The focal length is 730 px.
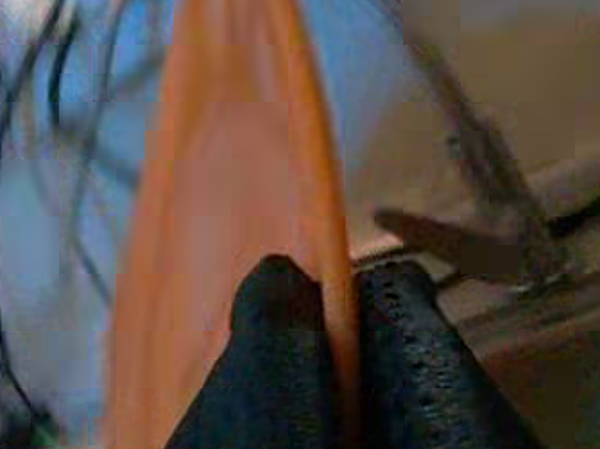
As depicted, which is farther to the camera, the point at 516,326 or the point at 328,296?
the point at 516,326

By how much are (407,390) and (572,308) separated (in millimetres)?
300

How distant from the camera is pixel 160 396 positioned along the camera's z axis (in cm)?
21.1

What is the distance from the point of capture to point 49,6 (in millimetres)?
397

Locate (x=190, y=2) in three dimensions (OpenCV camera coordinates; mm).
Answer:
(-30, -60, 194)

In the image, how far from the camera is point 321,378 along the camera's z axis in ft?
0.22

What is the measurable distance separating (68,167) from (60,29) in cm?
9.0

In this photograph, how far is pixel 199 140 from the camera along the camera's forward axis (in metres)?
0.20

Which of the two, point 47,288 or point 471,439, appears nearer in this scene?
point 471,439

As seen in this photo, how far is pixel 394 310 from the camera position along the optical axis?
76 millimetres

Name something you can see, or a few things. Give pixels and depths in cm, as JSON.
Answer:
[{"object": "orange plate", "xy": [224, 156], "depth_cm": 17.2}]

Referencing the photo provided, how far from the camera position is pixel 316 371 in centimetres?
6.9

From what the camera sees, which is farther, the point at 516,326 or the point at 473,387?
the point at 516,326

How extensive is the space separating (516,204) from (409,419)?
29.1 cm

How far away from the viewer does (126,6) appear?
37.2 centimetres

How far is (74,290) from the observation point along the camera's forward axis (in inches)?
19.72

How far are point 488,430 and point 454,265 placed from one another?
276 mm

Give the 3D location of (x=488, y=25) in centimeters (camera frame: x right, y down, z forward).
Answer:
(9.6, -10.1, 36.8)
